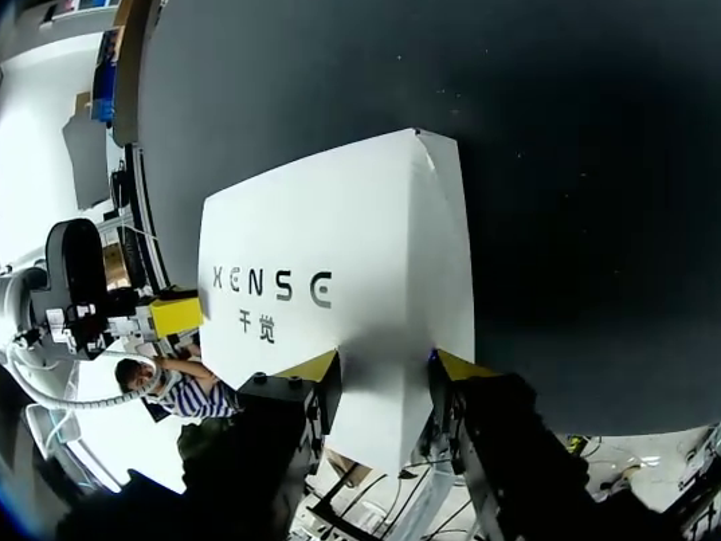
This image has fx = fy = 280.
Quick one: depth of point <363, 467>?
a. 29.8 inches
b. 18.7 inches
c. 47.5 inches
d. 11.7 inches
c. 47.5 inches
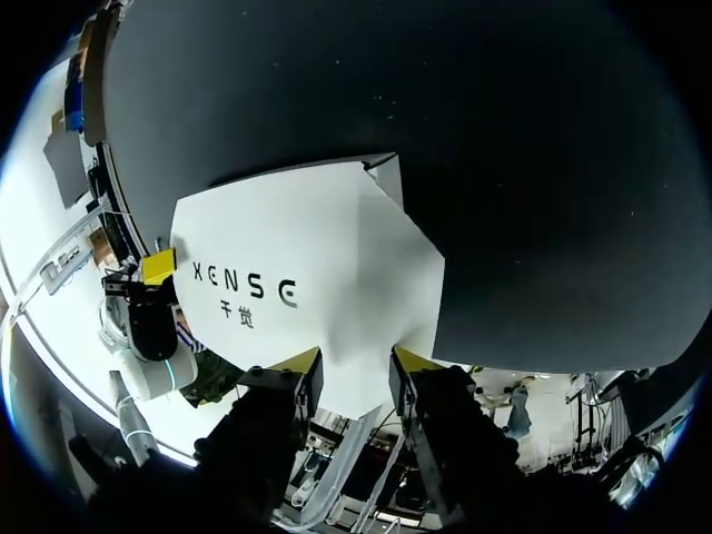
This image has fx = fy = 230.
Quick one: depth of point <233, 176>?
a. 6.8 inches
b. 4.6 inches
a. 6.8 inches
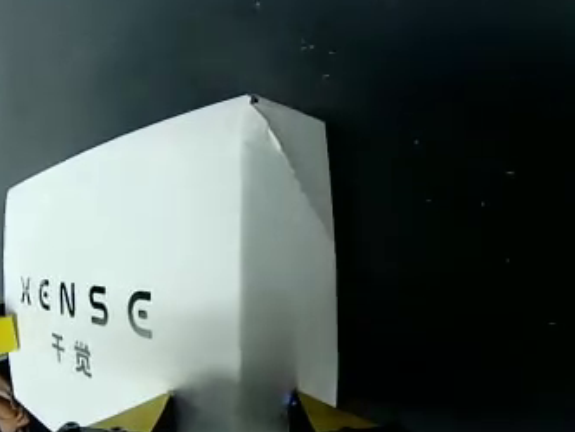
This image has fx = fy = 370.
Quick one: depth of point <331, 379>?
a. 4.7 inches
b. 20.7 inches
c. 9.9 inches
a. 4.7 inches
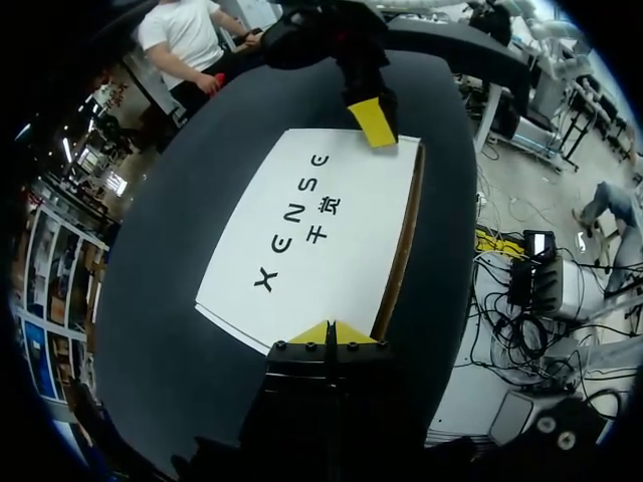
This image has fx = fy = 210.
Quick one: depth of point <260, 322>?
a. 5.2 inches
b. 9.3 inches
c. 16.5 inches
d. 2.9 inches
a. 5.2 inches
